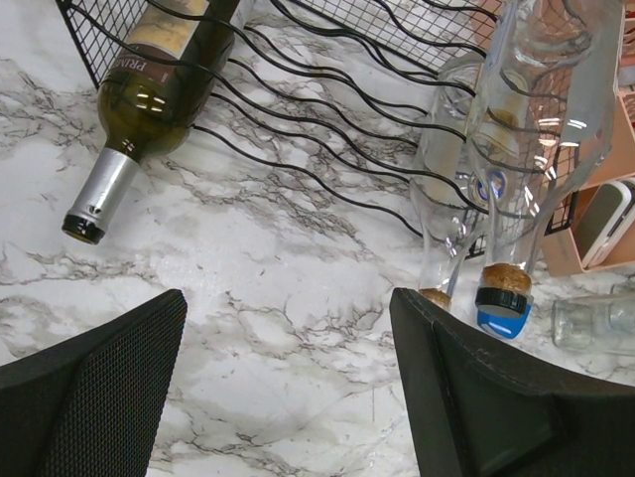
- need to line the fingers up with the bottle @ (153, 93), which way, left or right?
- Left
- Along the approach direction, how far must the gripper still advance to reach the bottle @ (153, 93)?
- Approximately 8.1 inches
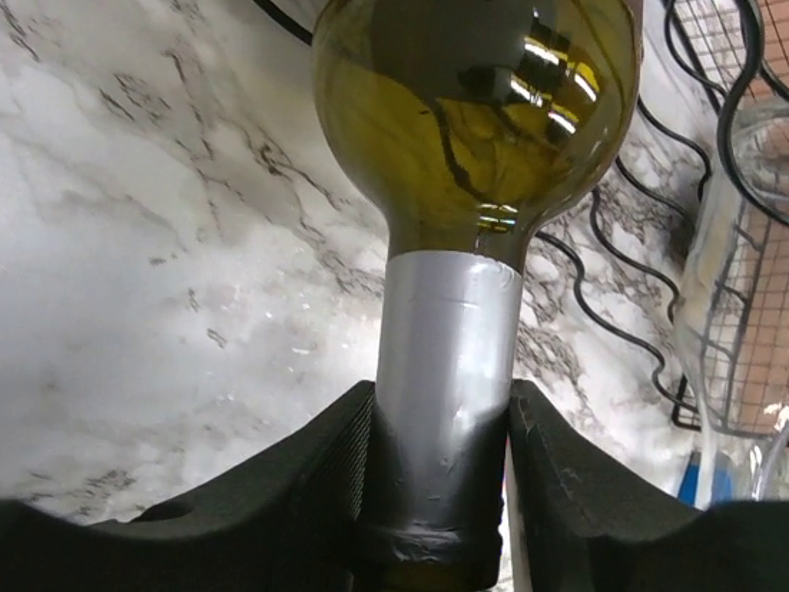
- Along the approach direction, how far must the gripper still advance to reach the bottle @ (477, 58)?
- Approximately 1.0 inches
